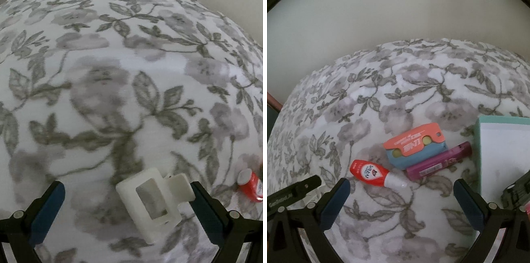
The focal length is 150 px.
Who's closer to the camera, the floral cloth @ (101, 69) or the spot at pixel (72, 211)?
The spot at pixel (72, 211).
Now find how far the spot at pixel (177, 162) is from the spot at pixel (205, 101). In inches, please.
~3.2 inches.
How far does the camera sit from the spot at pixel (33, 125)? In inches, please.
~4.9 inches.
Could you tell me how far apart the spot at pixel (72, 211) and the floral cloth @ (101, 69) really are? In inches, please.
~5.6 inches.
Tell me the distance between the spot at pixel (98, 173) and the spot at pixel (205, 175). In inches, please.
~4.1 inches.
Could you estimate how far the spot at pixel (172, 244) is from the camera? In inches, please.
~4.4 inches.
